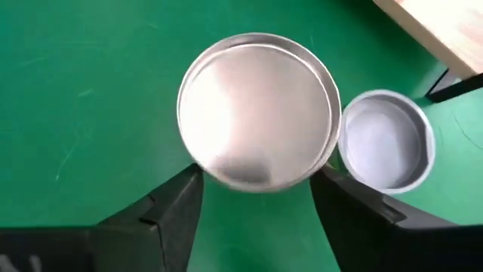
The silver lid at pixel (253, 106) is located 1.2 inches from the end effector's fingertips.
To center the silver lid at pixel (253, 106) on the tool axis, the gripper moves 0.2 inches left and 1.2 inches up.
